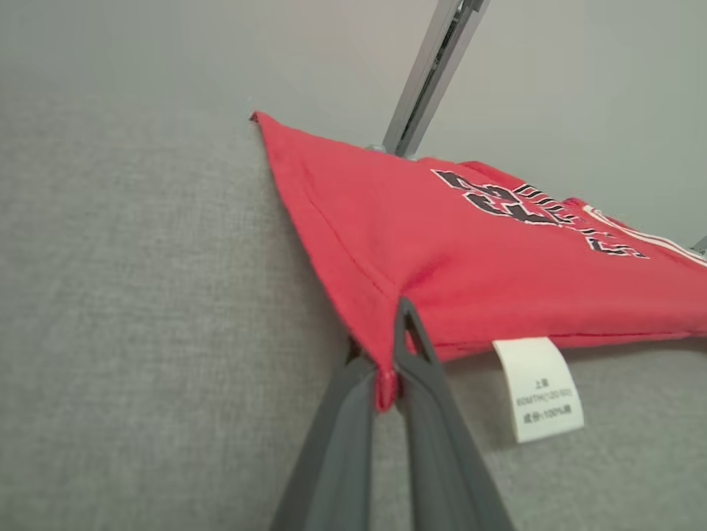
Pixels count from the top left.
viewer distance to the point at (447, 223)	18 cm
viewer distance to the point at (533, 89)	59 cm
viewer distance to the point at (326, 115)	59 cm
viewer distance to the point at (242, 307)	13 cm
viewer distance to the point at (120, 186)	16 cm
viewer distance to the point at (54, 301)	11 cm
